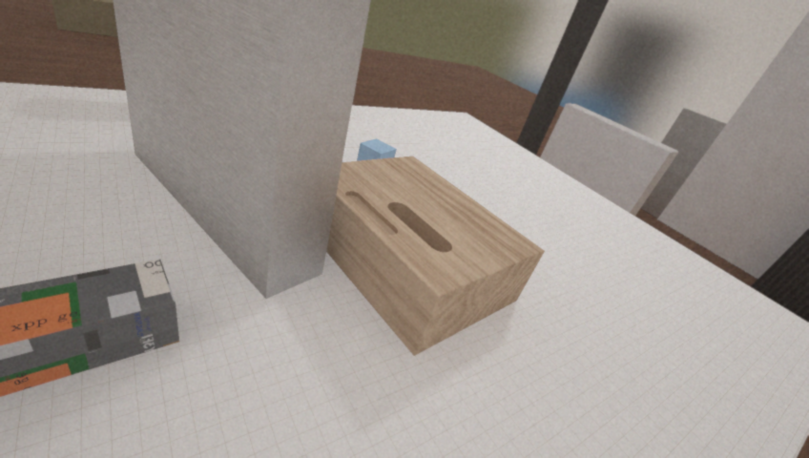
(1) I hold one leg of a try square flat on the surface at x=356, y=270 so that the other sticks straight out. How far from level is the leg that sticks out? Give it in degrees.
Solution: 0°
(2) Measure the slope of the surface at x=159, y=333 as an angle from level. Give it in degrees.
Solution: 90°
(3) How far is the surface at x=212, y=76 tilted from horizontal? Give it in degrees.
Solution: 90°
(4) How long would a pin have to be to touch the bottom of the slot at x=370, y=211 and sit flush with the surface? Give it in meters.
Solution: 0.003 meters
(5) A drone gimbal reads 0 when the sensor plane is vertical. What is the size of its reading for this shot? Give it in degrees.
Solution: 32°
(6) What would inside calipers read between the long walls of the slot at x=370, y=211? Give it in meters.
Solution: 0.010 meters
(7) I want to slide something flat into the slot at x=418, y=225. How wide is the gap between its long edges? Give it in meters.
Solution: 0.016 meters
